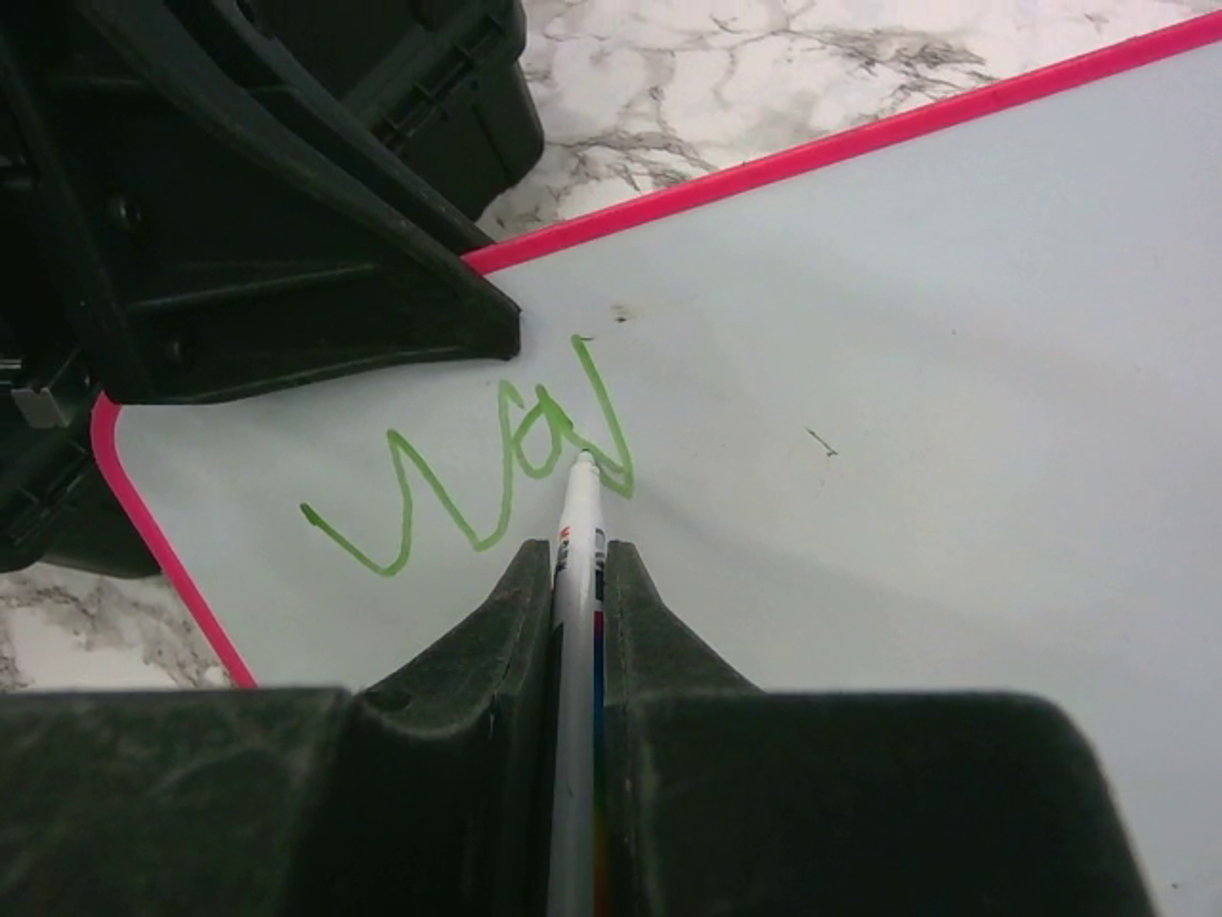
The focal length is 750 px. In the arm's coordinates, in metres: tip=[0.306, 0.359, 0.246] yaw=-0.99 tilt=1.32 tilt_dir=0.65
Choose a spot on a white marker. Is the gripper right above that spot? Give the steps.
White marker: at (583, 543)
Where the gripper would land: (585, 561)
Gap right in the picture ≈ 0.001 m
Gap up in the picture ≈ 0.003 m
Picture right, in the arm's axes = (cos(yaw), sin(yaw)) = (cos(-0.99), sin(-0.99)) = (0.549, -0.836)
Picture up, in the arm's axes = (-sin(yaw), cos(yaw)) = (0.836, 0.549)
Move = gap right · picture right + gap up · picture up = 0.001 · (0.549, -0.836) + 0.003 · (0.836, 0.549) = (0.003, 0.001) m
Goal = tip + move = (0.306, 0.359) + (0.003, 0.001) = (0.309, 0.360) m
Distance to move = √(0.003² + 0.001²) = 0.003 m
Lined up (within 0.02 m)? 0.003 < 0.02, so yes
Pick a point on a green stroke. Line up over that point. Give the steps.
Green stroke: at (617, 469)
Where the gripper would land: (585, 561)
Gap right in the picture ≈ -0.001 m
Gap up in the picture ≈ 0.034 m
Picture right, in the arm's axes = (cos(yaw), sin(yaw)) = (cos(-0.99), sin(-0.99)) = (0.549, -0.836)
Picture up, in the arm's axes = (-sin(yaw), cos(yaw)) = (0.836, 0.549)
Move = gap right · picture right + gap up · picture up = -0.001 · (0.549, -0.836) + 0.034 · (0.836, 0.549) = (0.028, 0.020) m
Goal = tip + move = (0.306, 0.359) + (0.028, 0.020) = (0.334, 0.379) m
Distance to move = √(0.028² + 0.020²) = 0.034 m
Lined up to begin with (within 0.02 m)? 0.034 ≥ 0.02, so no
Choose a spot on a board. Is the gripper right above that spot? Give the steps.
Board: at (888, 373)
Where the gripper would land: (585, 561)
Gap right in the picture ≈ 0.068 m
Gap up in the picture ≈ 0.050 m
Picture right, in the arm's axes = (cos(yaw), sin(yaw)) = (cos(-0.99), sin(-0.99)) = (0.549, -0.836)
Picture up, in the arm's axes = (-sin(yaw), cos(yaw)) = (0.836, 0.549)
Move = gap right · picture right + gap up · picture up = 0.068 · (0.549, -0.836) + 0.050 · (0.836, 0.549) = (0.079, -0.029) m
Goal = tip + move = (0.306, 0.359) + (0.079, -0.029) = (0.385, 0.330) m
Distance to move = √(0.079² + (-0.029)²) = 0.084 m
Lined up (within 0.02 m)? 0.084 ≥ 0.02, so no
